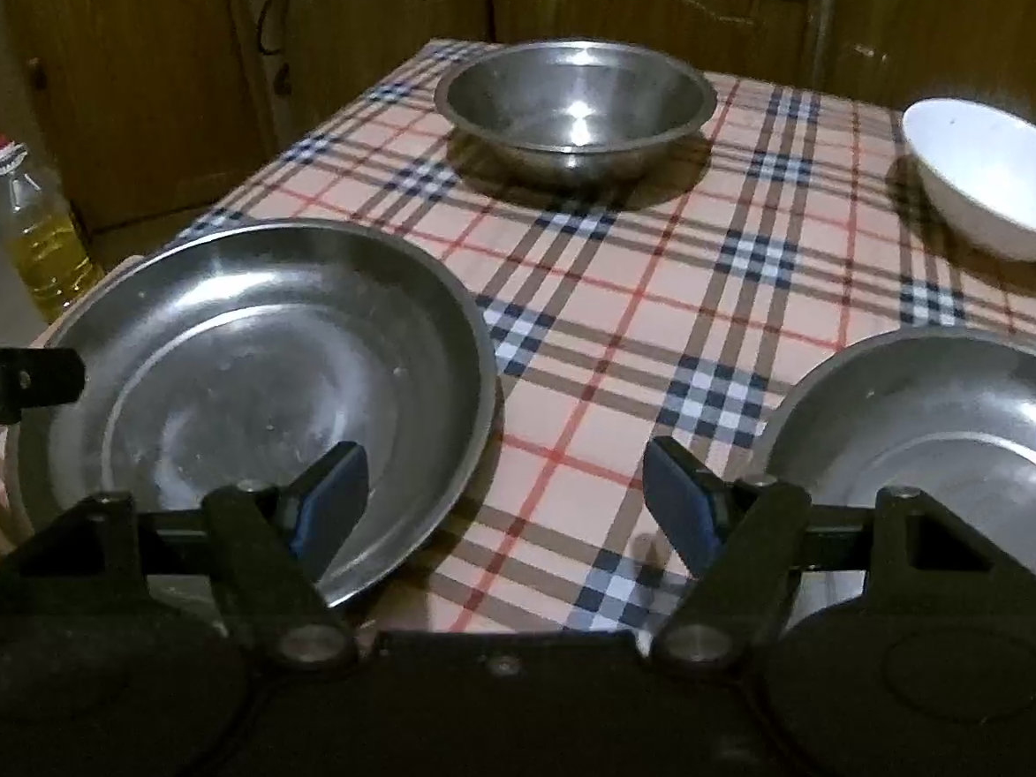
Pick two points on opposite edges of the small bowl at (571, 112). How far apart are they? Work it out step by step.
Physical size ≈ 15.4 cm
Edge pixels: (442, 113), (712, 113)
Size in pixels = 712 − 442 = 270 px
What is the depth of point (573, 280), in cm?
32.4
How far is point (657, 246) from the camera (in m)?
0.340
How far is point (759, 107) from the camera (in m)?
0.461
